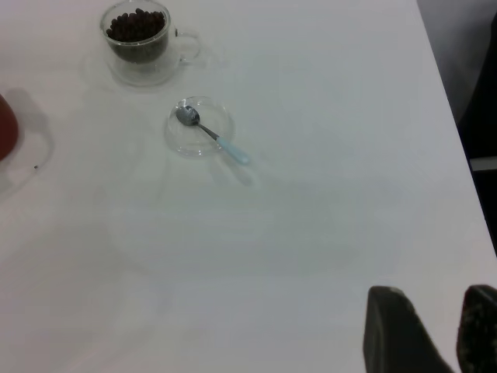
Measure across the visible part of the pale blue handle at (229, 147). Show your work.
Physical span ≈ 5.1 cm
Endpoints: (217, 137), (248, 163)
Span in the image = √((248 − 217)² + (163 − 137)²) = 40 px
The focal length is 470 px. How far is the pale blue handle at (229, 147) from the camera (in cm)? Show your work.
Distance = focal length × physical span / span in the image = 470 × 5.1 / 40 = 59.9 cm
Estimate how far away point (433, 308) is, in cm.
46.7
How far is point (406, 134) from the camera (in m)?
0.578
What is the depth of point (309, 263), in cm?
49.2
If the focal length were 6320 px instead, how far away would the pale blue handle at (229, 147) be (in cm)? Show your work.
Distance = focal length × physical span / span in the image = 6320 × 5.1 / 40 = 805.8 cm
